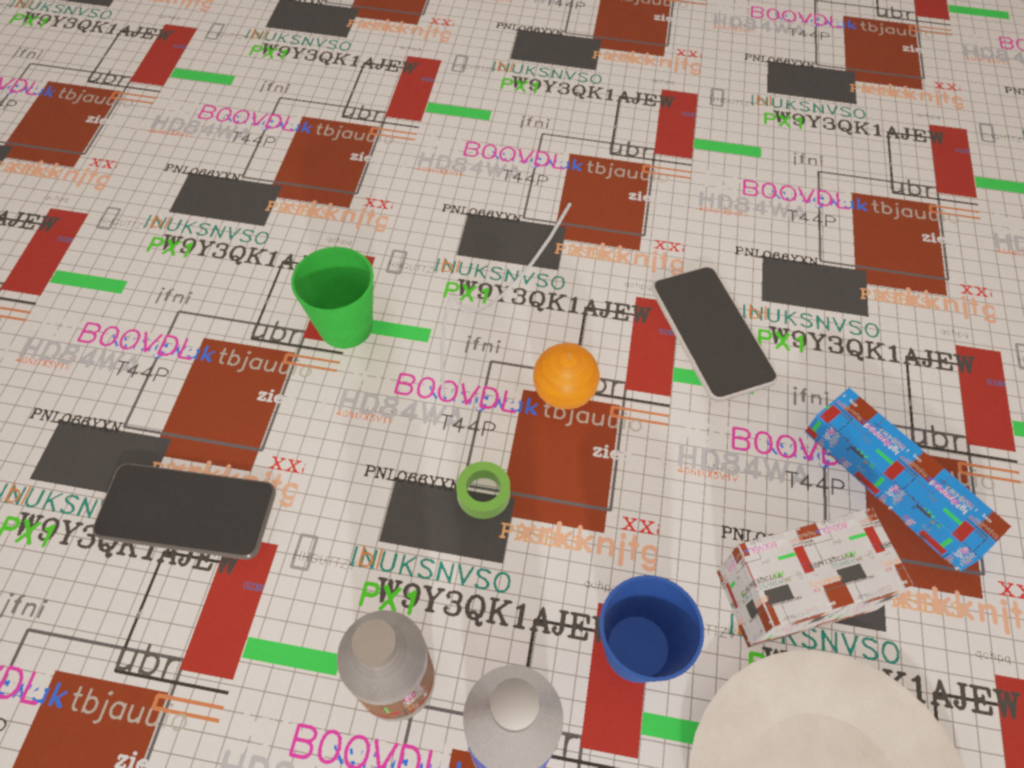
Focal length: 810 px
Tell me if the cup @ column 650, row 629 is beyond 30 cm from the camera. (Y/N)
Y
what depth is point column 268, row 256 at
A rough figure will do.
90 cm.
Depth to point column 540, row 733, please. A rough figure will do.
I'd say 52 cm.
Measure how far the cup @ column 650, row 629 and the phone @ column 185, row 511 are from each other. A rough figure will do.
I'd say 43 cm.
Depth of the phone @ column 185, row 511 from the viewer? A rough figure will do.
It's about 74 cm away.
What depth would a depth sensor at the camera report for point column 638, row 431? A rough figure will do.
Its depth is about 80 cm.
